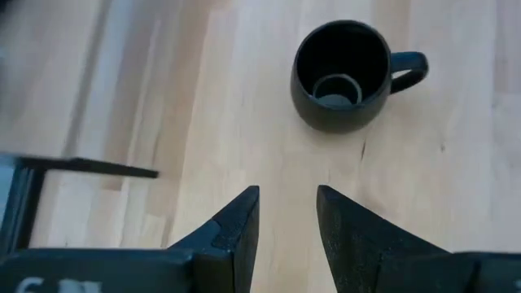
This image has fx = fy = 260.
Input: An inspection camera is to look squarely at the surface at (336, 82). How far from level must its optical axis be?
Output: 45°
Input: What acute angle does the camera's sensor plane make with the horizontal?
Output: 15°
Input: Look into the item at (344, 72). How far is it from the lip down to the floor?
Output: 88 mm
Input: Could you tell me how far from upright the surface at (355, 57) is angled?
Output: 15°
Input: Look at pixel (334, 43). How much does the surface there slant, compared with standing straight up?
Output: 14°
